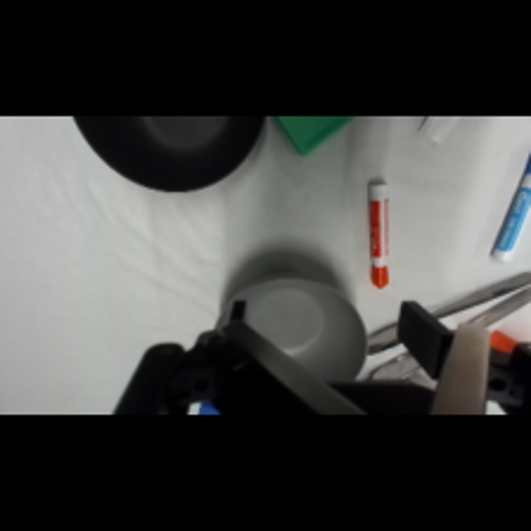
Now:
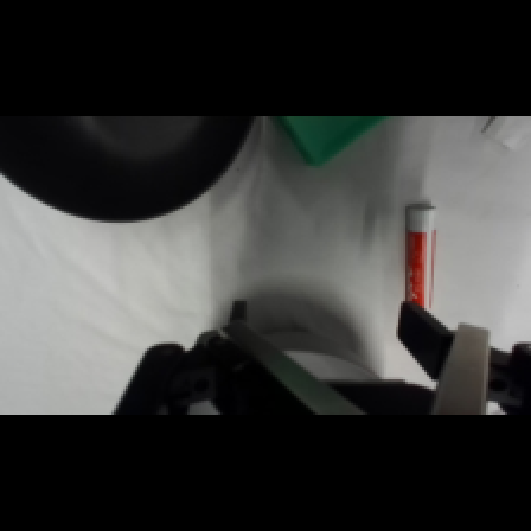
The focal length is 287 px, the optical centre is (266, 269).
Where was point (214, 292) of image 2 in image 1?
[232, 247]
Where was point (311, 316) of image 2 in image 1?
[302, 264]
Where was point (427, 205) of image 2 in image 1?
[382, 181]
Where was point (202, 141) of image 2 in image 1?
[226, 137]
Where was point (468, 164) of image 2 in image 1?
[410, 153]
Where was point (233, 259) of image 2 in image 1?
[246, 222]
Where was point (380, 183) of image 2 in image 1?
[349, 166]
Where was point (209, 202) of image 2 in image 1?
[229, 181]
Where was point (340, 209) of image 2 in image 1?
[322, 185]
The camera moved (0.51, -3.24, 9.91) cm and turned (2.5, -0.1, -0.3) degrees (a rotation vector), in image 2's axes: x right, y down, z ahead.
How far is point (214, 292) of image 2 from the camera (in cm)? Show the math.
Match in image 1: (232, 247)
Lens distortion: small
Corrected for the turn = (232, 247) rotated by (-2.5, 0.1, 0.3) degrees = (233, 259)
Parallax in y = 259 - 292 = -33 px
Pixels from centre = 259 - 269 = -10 px
Depth = (focal length * move down - pixels from centre * move ahead) / parallax = (287 * (-3.24) - (-10) * 9.91) / (-33) = (-929.88 - (-99.1)) / (-33) = -830.78 / (-33) = 25.2 cm
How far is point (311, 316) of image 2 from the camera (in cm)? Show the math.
Match in image 1: (302, 264)
Lens distortion: small
Corrected for the turn = (302, 264) rotated by (-2.5, 0.1, 0.3) degrees = (303, 277)
Parallax in y = 277 - 316 = -39 px
Pixels from centre = 277 - 269 = 8 px
Depth = (focal length * move down - pixels from centre * move ahead) / parallax = (287 * (-3.24) - 8 * 9.91) / (-39) = (-929.88 - 79.28) / (-39) = -1009.16 / (-39) = 25.9 cm
